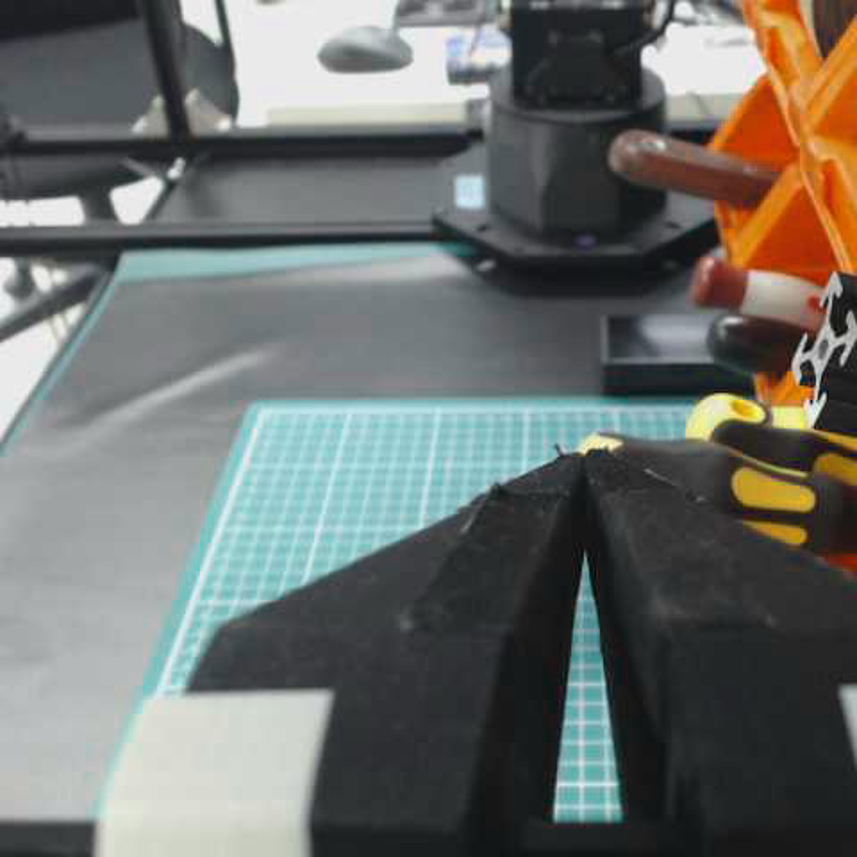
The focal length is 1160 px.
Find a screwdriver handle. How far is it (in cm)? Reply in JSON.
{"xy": [648, 159], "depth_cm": 45.9}
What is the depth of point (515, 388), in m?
0.605
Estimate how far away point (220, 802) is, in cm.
6.5
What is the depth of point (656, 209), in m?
0.705
